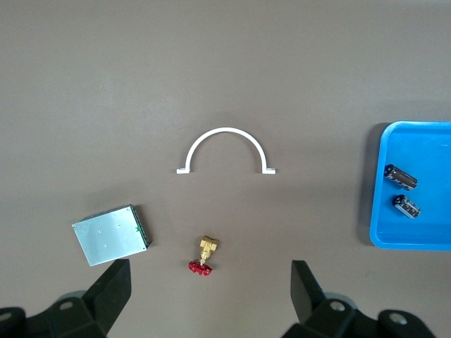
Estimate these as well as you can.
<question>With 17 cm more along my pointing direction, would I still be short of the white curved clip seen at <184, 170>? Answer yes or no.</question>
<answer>Yes.</answer>
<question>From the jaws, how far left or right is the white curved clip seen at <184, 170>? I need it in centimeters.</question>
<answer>7.7 cm left.</answer>
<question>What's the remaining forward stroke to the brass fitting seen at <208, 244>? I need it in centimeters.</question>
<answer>About 40.3 cm.</answer>
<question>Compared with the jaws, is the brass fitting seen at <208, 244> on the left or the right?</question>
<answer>Left.</answer>
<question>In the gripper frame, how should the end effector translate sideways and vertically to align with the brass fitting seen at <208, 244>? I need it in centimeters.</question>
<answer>3.0 cm left and 12.7 cm down.</answer>
